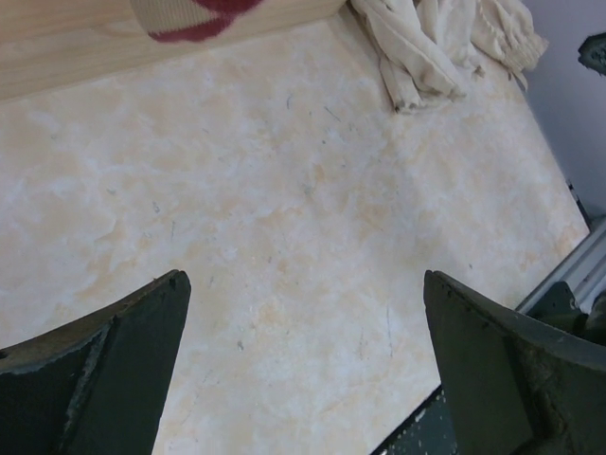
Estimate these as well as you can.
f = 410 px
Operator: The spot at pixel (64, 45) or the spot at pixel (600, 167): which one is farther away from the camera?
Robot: The spot at pixel (600, 167), it's more distant.
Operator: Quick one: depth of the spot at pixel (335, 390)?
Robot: It's about 406 mm away.
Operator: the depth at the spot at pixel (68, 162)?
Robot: Estimated at 338 mm.
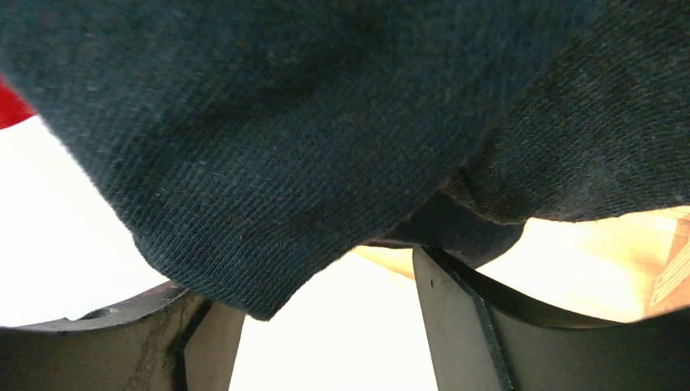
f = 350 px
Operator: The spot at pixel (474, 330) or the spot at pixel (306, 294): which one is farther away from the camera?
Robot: The spot at pixel (306, 294), it's more distant.
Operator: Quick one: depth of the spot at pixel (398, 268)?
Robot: It's about 482 mm away.
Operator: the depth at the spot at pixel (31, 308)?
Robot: Estimated at 637 mm.
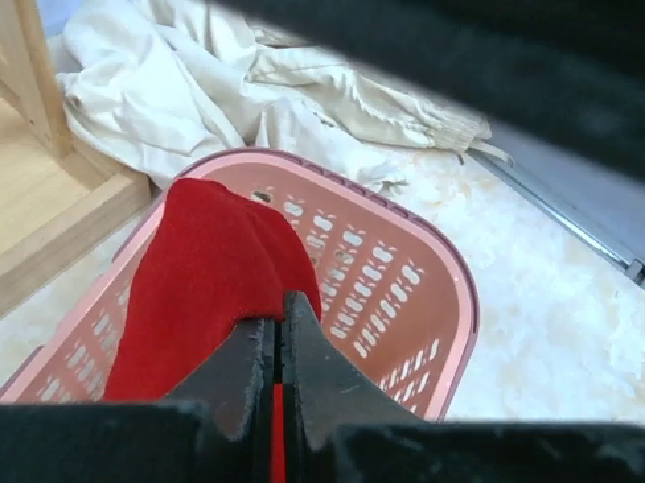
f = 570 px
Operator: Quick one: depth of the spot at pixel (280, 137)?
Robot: It's about 507 mm away.
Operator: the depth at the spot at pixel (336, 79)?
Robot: Estimated at 591 mm.
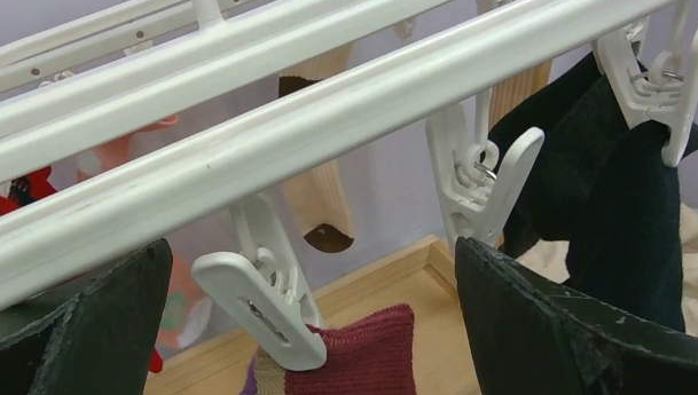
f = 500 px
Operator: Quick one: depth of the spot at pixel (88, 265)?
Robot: It's about 109 mm away.
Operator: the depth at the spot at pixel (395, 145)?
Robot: Estimated at 706 mm.
